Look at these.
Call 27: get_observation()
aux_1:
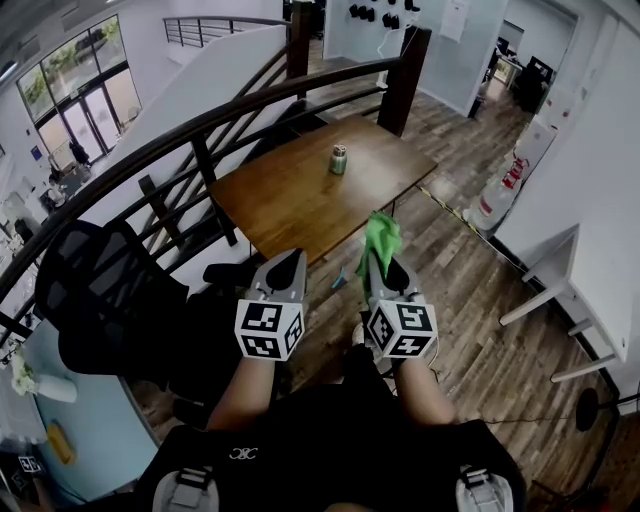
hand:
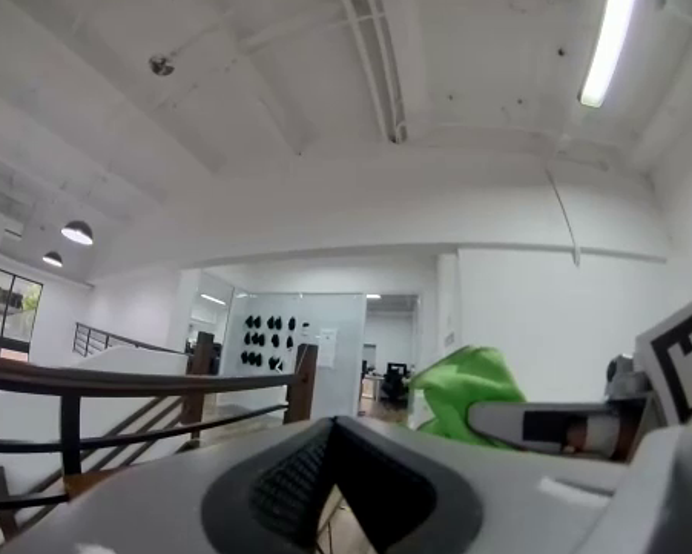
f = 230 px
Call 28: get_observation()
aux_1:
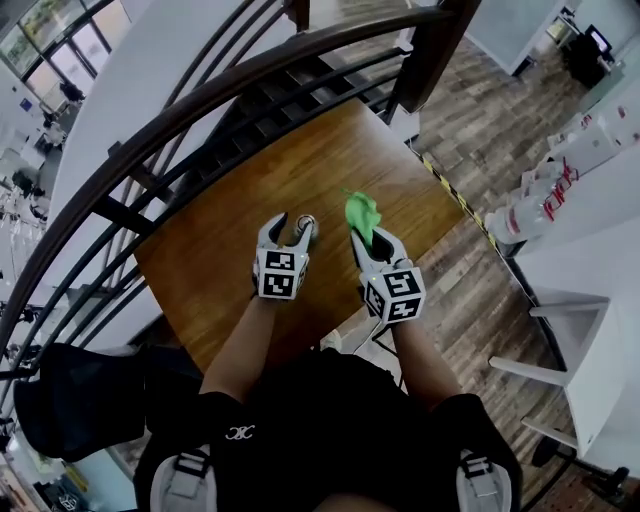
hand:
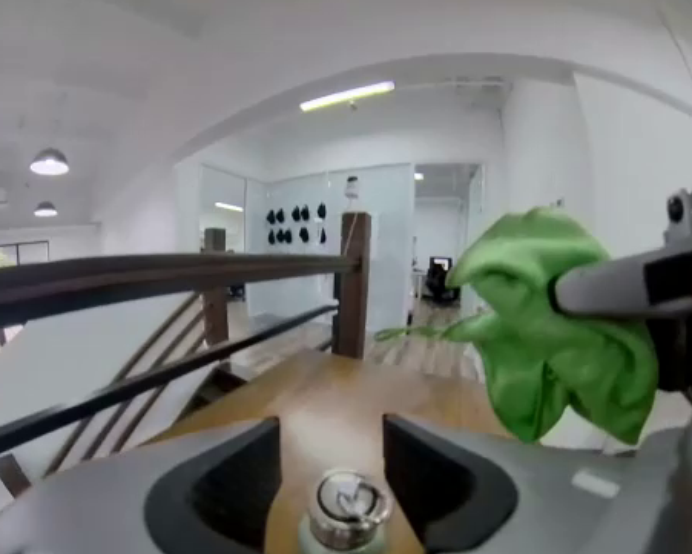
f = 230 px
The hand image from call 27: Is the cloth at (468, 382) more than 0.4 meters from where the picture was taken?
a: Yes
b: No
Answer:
b: No
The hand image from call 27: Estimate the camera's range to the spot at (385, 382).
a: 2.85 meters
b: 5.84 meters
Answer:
b: 5.84 meters
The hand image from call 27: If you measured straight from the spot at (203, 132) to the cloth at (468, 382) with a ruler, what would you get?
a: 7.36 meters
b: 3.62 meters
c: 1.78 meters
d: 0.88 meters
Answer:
b: 3.62 meters
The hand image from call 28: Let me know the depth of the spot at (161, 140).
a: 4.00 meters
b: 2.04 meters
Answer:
b: 2.04 meters
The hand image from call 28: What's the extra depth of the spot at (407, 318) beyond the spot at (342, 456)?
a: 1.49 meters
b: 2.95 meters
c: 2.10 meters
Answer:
b: 2.95 meters
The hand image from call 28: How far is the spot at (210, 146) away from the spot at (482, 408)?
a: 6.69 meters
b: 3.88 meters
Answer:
b: 3.88 meters
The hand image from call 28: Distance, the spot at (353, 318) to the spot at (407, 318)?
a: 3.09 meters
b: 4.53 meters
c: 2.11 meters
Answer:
c: 2.11 meters
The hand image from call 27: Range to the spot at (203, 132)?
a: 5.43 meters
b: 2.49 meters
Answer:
b: 2.49 meters
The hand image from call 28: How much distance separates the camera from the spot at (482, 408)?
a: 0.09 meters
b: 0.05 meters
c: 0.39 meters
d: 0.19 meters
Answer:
c: 0.39 meters
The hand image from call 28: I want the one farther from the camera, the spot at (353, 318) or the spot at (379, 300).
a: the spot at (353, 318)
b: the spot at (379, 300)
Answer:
b: the spot at (379, 300)
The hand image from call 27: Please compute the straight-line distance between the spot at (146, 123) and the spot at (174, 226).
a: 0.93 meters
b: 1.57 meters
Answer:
b: 1.57 meters
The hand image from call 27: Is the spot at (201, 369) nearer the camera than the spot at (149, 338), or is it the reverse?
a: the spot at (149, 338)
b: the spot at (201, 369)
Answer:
b: the spot at (201, 369)
